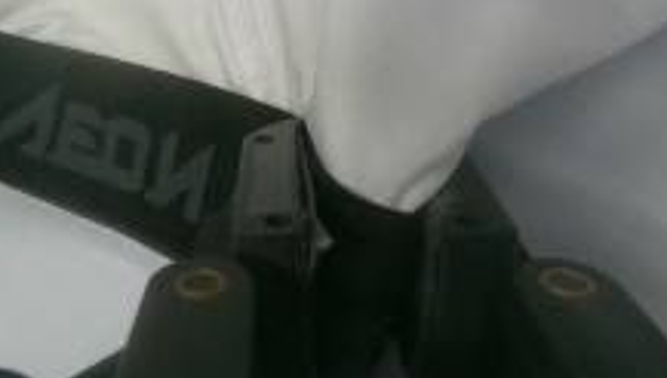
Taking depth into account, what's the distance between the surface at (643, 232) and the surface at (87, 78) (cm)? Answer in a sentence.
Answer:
They're about 12.1 cm apart.
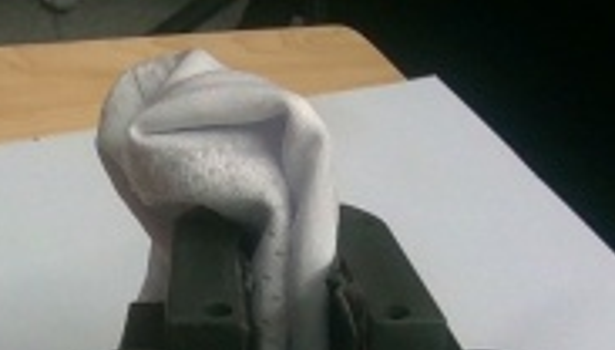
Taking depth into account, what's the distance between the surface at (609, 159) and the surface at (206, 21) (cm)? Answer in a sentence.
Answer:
They're about 91.9 cm apart.
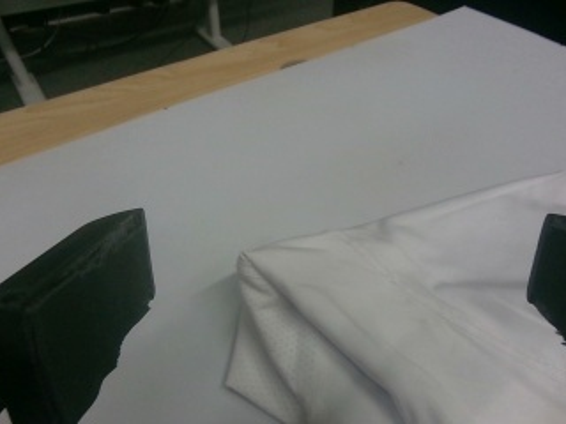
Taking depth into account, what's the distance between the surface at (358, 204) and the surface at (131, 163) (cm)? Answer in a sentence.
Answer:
They're about 14.8 cm apart.
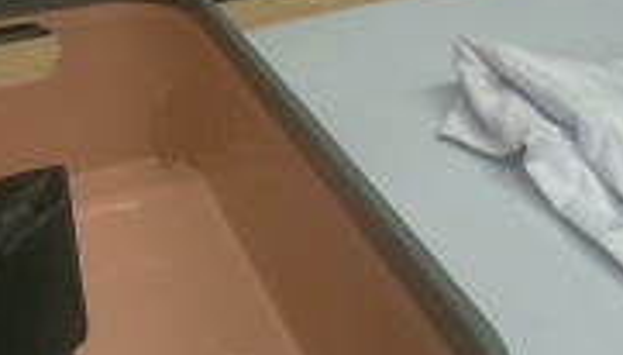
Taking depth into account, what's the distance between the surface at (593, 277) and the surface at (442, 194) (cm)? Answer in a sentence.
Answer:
They're about 7.6 cm apart.
